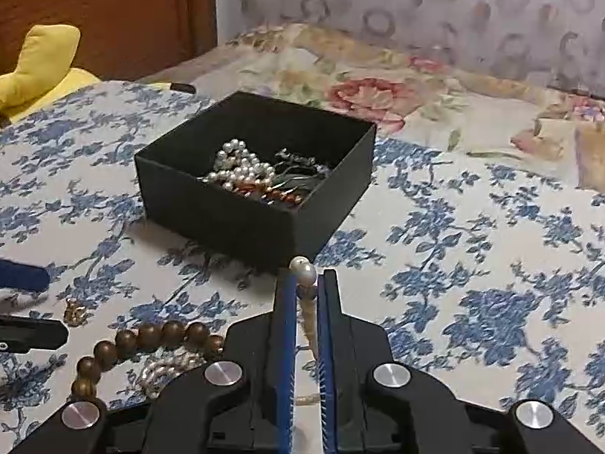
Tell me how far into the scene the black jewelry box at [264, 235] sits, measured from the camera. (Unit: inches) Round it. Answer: 10
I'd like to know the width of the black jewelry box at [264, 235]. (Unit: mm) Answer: 156
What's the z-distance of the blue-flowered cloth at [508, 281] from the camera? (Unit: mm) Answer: 277
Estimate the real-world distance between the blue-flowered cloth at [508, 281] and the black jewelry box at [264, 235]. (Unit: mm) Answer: 162
